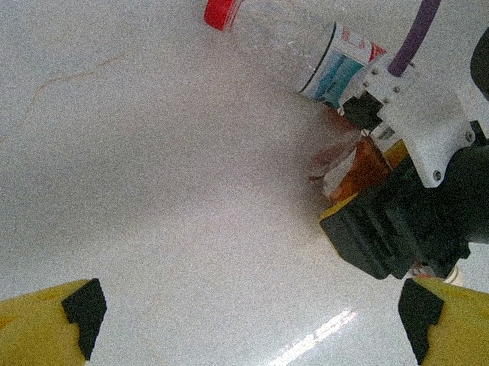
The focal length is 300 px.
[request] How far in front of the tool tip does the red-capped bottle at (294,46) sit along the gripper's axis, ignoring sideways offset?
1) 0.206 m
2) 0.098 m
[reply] 1) 0.206 m
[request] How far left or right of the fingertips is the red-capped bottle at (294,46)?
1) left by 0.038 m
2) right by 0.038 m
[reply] 2) right by 0.038 m
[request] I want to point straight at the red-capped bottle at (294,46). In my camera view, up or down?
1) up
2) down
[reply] 1) up
